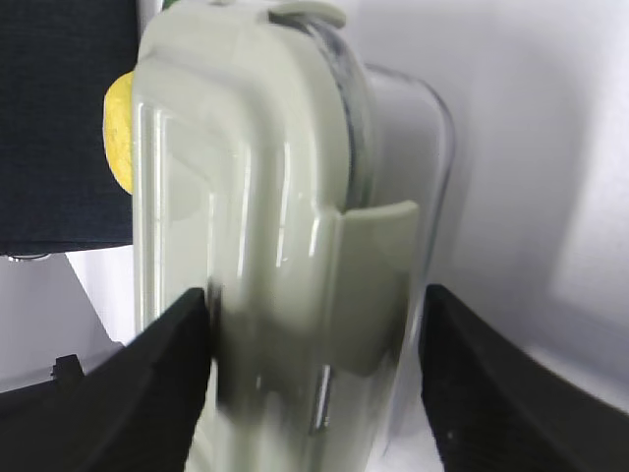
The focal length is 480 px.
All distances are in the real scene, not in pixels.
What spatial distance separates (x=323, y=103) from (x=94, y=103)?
278 mm

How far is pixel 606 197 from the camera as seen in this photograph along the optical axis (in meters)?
0.10

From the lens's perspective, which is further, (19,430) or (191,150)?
(191,150)

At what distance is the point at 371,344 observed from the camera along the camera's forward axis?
10.3 centimetres

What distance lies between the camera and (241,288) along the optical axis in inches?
4.05

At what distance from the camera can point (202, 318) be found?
11.2 cm

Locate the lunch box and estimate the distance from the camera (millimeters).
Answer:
(257,197), 95 millimeters

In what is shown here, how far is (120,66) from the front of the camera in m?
0.32

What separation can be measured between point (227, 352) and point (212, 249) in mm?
25

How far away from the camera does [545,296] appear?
118 mm

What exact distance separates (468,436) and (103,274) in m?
0.51

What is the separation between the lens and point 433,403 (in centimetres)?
11.1

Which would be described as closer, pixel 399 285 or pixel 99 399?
pixel 99 399

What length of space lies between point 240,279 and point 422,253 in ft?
0.21

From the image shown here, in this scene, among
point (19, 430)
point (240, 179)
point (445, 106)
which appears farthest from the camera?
point (445, 106)

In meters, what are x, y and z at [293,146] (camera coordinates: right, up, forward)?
(-0.004, 0.014, 0.092)

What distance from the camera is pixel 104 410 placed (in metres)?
0.07

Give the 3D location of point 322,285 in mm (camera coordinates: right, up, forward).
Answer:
(1, -13, 93)
